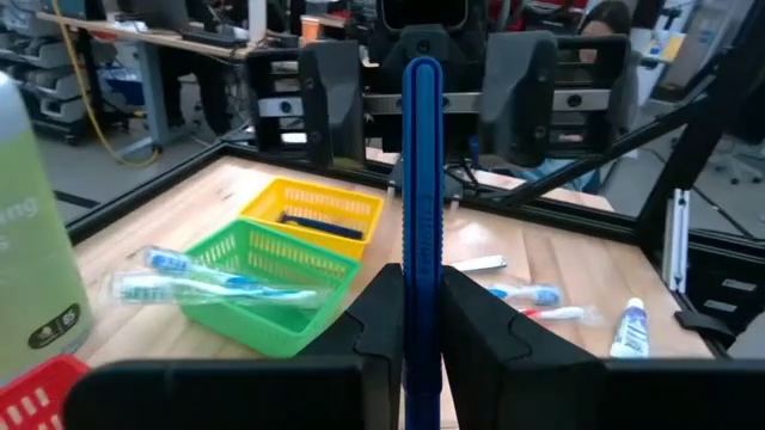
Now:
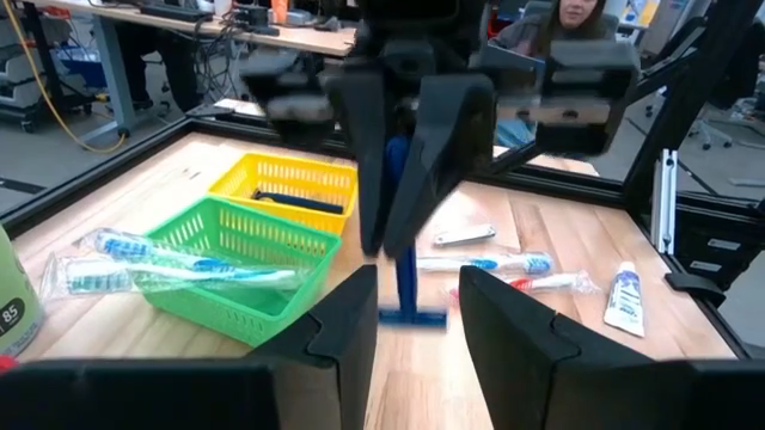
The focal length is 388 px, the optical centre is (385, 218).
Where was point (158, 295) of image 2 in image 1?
[194, 308]
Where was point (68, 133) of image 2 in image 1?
[107, 147]
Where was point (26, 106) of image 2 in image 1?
[72, 122]
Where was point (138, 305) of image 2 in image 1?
[173, 316]
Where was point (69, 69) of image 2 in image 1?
[112, 88]
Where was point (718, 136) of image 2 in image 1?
[747, 171]
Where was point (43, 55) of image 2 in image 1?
[91, 75]
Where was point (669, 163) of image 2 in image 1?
[682, 202]
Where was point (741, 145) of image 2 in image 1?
out of view
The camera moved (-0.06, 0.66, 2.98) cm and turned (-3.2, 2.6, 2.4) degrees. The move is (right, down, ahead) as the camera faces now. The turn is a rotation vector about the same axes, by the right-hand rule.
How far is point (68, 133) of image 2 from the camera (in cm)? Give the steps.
Same point in image 1: (107, 147)
Lens distortion: small
With the camera's turn undone = (107, 147) rotated by (3.2, -2.6, -2.4) degrees = (73, 134)
Disparity in x = 73 − 68 = 5 px, too small to triangulate
Estimated depth ≈ 241.1 cm
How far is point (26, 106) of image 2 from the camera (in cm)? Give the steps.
Same point in image 1: (72, 122)
Lens distortion: small
With the camera's turn undone = (72, 122) rotated by (3.2, -2.6, -2.4) degrees = (32, 109)
Disparity in x = 32 − 26 = 6 px, too small to triangulate
Estimated depth ≈ 245.0 cm
